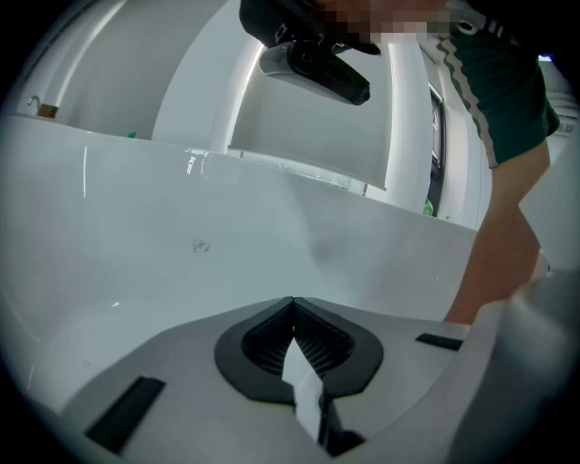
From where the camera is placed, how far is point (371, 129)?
19.90 inches

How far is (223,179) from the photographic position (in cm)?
24.1

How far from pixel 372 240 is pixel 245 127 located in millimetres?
544

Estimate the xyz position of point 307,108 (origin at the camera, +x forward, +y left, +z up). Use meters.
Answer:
(0.438, -0.069, 0.491)

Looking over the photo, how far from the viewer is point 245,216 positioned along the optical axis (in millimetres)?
258

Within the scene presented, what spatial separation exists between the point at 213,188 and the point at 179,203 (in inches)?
3.22

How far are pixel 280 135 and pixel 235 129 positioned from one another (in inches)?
6.45

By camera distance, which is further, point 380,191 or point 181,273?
point 380,191

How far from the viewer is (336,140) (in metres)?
0.491

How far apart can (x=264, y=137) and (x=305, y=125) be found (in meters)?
0.168

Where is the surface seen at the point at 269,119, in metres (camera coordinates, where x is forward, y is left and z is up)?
(0.425, 0.077, 0.416)

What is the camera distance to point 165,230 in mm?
234

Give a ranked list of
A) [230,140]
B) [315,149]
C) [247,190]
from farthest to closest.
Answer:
[315,149], [230,140], [247,190]

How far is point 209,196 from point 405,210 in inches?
17.08

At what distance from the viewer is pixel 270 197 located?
257mm

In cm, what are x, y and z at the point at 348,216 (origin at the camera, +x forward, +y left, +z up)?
(27.5, -12.3, 3.3)

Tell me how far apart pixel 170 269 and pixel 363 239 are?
1.431 ft

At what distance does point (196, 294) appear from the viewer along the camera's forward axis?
10.42 inches

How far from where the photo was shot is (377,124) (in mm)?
503

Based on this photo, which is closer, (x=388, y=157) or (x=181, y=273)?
(x=181, y=273)

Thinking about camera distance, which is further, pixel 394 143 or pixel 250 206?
pixel 394 143

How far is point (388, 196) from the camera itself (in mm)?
588

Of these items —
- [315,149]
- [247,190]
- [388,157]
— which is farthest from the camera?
[388,157]
